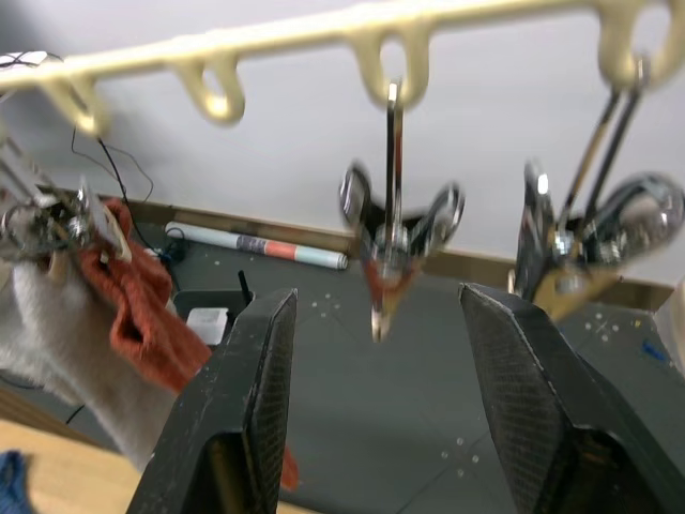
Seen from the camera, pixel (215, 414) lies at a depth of 61 mm.
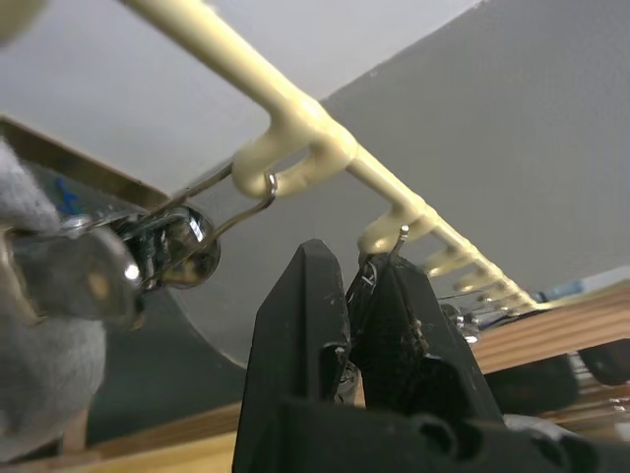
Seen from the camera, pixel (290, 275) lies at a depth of 82 mm.
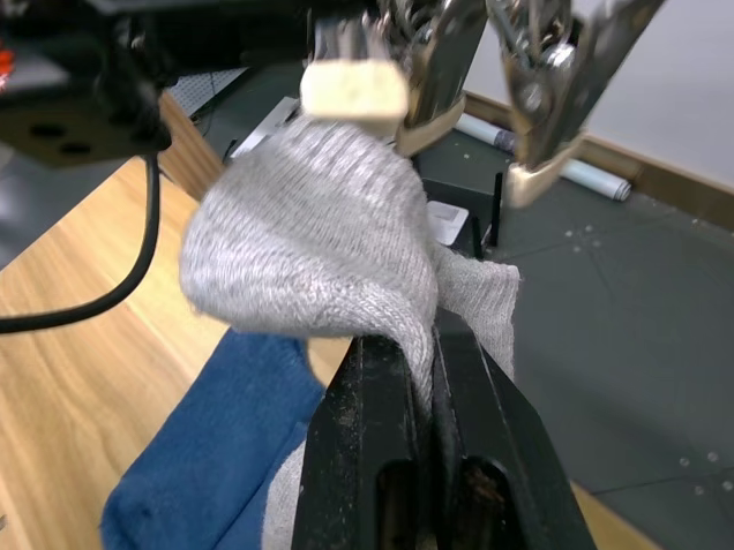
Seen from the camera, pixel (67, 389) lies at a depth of 347 mm.
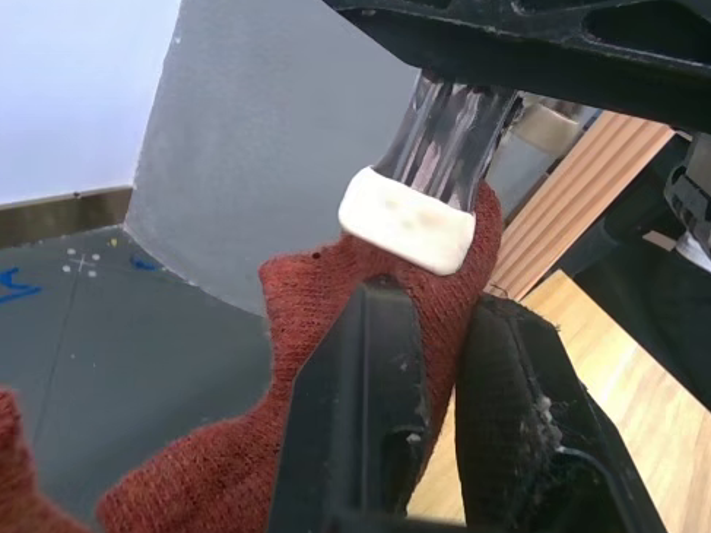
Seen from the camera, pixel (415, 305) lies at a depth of 86 mm.
